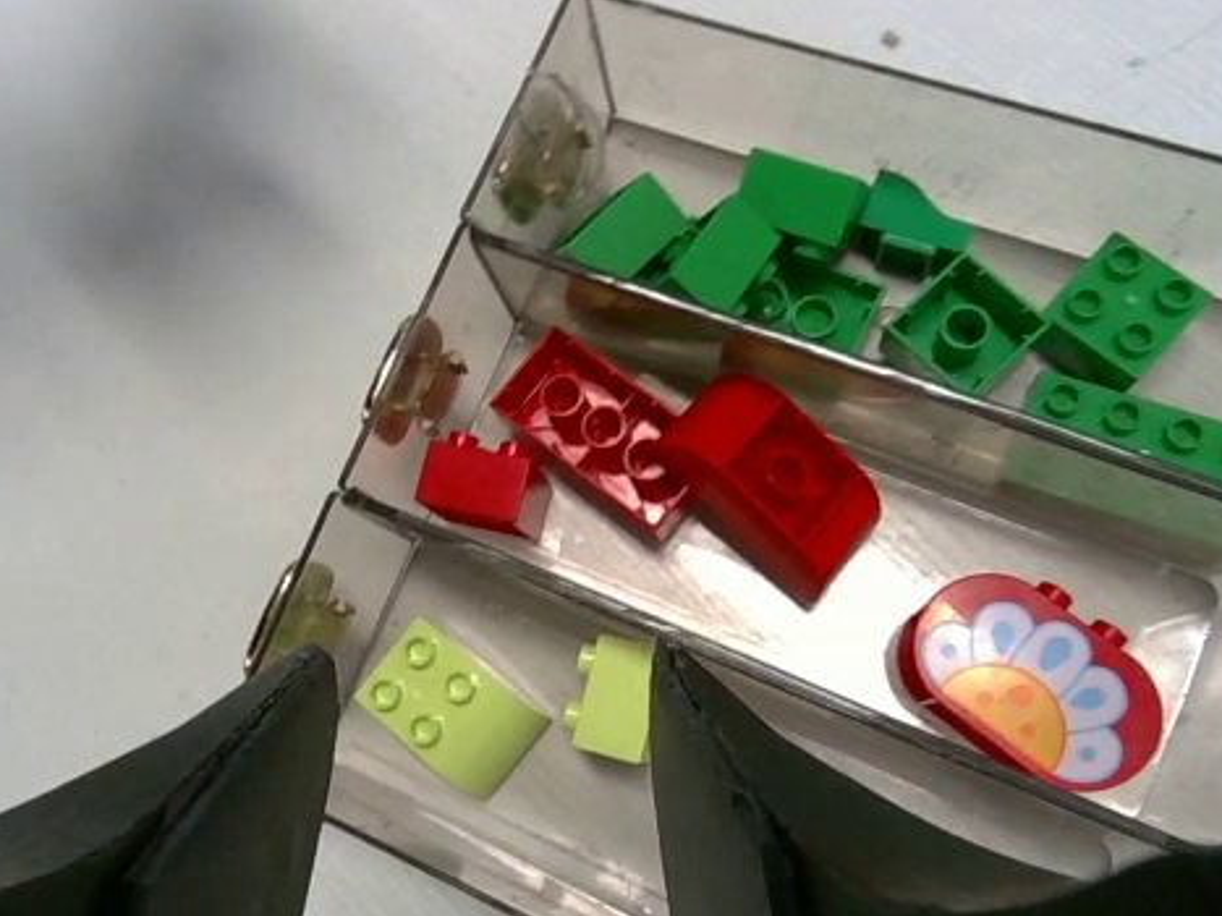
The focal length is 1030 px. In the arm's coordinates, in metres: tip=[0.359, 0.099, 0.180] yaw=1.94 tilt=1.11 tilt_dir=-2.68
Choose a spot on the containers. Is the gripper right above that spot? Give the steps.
Containers: at (1006, 150)
Where the gripper would land: (602, 724)
Error right in the image ~ 0.113 m
Error up in the image ~ 0.150 m
Image right, in the arm's axes = (cos(yaw), sin(yaw)) = (cos(1.94), sin(1.94)) = (-0.361, 0.933)
Image up, in the arm's axes = (-sin(yaw), cos(yaw)) = (-0.933, -0.361)
Move = error right * image right + error up * image up = 0.113 * (-0.361, 0.933) + 0.150 * (-0.933, -0.361) = (-0.181, 0.051) m
Goal = tip + move = (0.359, 0.099) + (-0.181, 0.051) = (0.178, 0.150) m
Length of the move = sqrt((-0.181)**2 + 0.051**2) = 0.188 m
Lined up (within 0.02 m)? 0.188 >= 0.02, so no
